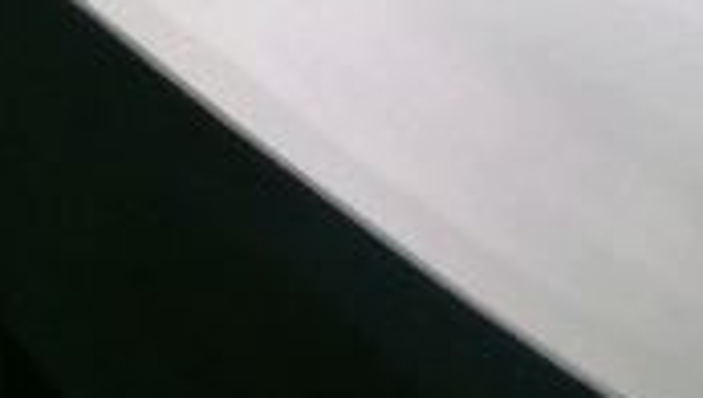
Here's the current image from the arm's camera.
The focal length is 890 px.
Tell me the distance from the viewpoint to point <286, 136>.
It's 186 millimeters away.

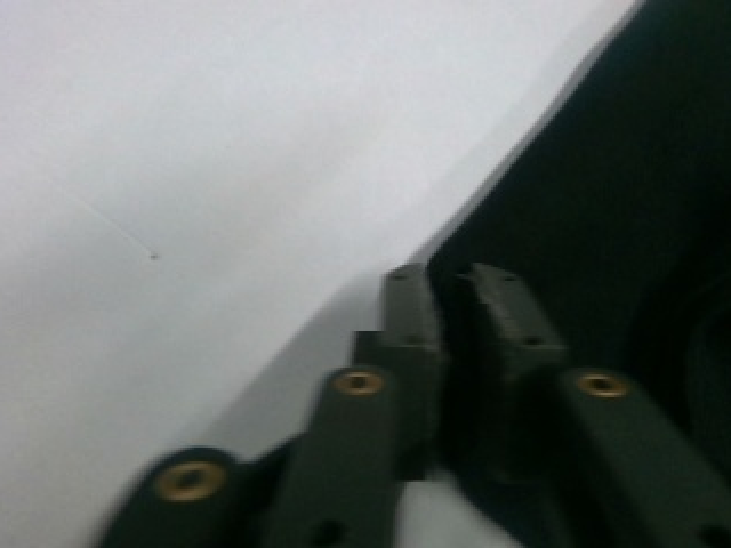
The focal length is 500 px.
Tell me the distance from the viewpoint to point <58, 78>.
It's 127 millimeters away.

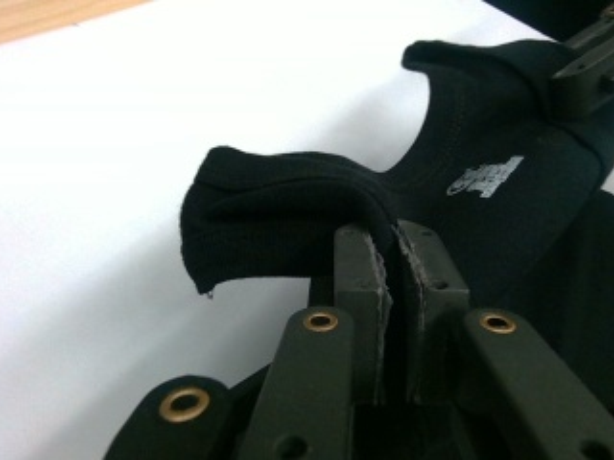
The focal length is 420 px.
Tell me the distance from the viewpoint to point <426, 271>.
It's 83 millimeters away.

